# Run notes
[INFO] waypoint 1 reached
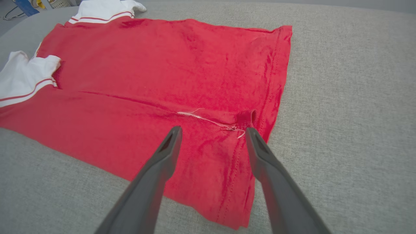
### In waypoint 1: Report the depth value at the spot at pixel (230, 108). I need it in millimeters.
It's roughly 166mm from the lens.

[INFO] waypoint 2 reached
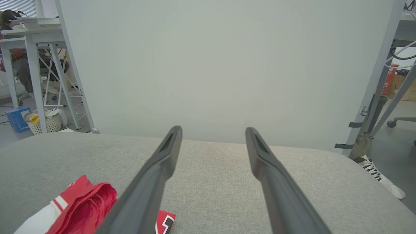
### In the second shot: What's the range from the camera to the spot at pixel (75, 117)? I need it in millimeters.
The depth is 1307mm.

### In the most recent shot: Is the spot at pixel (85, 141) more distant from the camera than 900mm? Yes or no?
no

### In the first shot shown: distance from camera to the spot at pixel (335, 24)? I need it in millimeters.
214mm from the camera.

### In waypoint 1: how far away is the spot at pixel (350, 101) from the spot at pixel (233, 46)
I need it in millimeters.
roughly 143mm

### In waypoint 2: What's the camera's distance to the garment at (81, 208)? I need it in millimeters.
Its depth is about 207mm.

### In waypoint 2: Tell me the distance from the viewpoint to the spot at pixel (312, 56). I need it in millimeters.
It's roughly 475mm from the lens.

